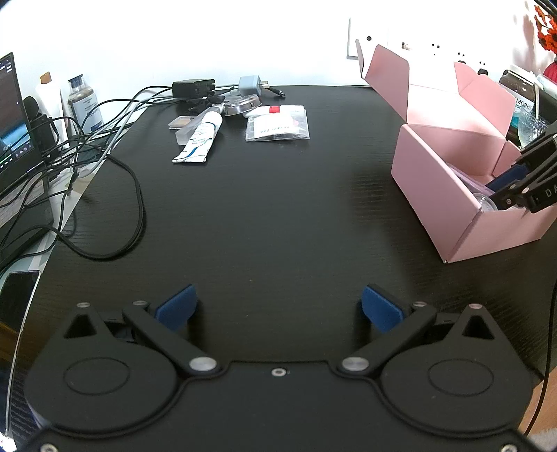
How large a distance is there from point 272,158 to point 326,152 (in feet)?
0.201

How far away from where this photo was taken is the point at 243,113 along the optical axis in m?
0.337

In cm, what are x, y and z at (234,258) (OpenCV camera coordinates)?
(-3.1, 2.2, 17.6)

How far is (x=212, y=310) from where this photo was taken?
14.8cm

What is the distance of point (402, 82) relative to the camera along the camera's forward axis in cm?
19.4

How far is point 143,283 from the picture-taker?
159 mm

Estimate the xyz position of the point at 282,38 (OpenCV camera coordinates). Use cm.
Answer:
(0.6, -36.1, 40.7)

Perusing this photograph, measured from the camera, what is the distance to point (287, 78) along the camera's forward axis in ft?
1.532

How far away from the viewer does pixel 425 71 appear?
27.2cm

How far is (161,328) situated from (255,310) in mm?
82

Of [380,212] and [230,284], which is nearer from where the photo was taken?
[230,284]

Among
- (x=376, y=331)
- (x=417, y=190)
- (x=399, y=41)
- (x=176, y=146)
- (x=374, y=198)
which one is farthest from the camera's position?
(x=399, y=41)

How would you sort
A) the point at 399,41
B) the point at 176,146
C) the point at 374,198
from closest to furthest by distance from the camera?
the point at 374,198 < the point at 176,146 < the point at 399,41

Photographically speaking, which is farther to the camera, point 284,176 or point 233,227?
point 284,176

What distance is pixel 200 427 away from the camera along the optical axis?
0.038m

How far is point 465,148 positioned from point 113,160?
1.387 feet

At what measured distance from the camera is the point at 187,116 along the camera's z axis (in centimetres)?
34.0

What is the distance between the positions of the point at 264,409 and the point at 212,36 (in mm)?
544

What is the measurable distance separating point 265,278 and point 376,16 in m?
0.543

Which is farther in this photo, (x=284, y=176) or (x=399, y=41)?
(x=399, y=41)

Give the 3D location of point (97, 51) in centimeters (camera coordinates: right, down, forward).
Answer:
(-38.3, -36.8, 35.0)

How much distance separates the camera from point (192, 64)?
0.424m

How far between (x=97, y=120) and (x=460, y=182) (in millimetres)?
630
